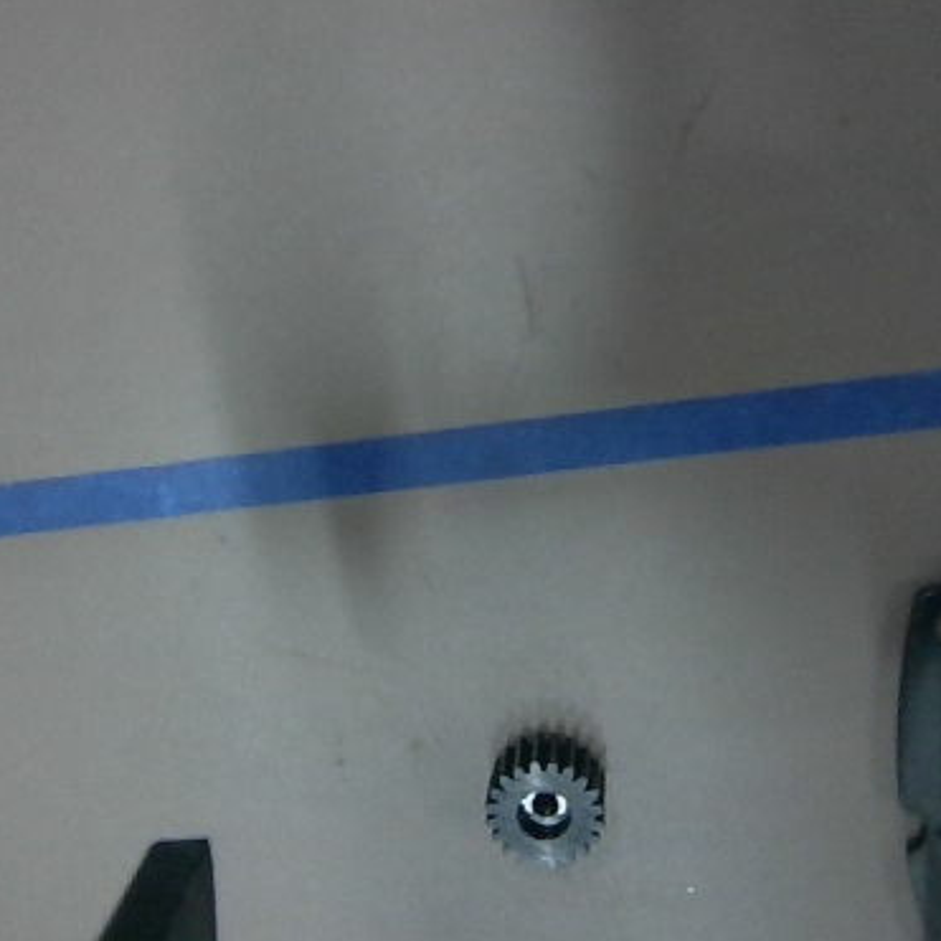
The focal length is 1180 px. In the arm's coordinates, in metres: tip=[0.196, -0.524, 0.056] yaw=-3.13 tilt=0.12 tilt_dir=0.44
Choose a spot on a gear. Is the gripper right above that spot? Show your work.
Gear: pixel (546, 795)
Where the gripper would land: (574, 701)
Offset right in the picture ≈ -0.006 m
Offset up in the picture ≈ -0.017 m
Picture right, in the arm's axes = (cos(yaw), sin(yaw)) = (cos(-3.13), sin(-3.13)) = (-1.000, -0.012)
Picture up, in the arm's axes = (-sin(yaw), cos(yaw)) = (0.012, -1.000)
Move = offset right · picture right + offset up · picture up = -0.006 · (-1.000, -0.012) + (-0.017) · (0.012, -1.000) = (0.006, 0.017) m
New position = tip + move = (0.196, -0.524) + (0.006, 0.017) = (0.202, -0.507) m
Distance to move = √(0.006² + 0.017²) = 0.018 m
Lined up (within 0.02 m)? 0.018 < 0.02, so yes
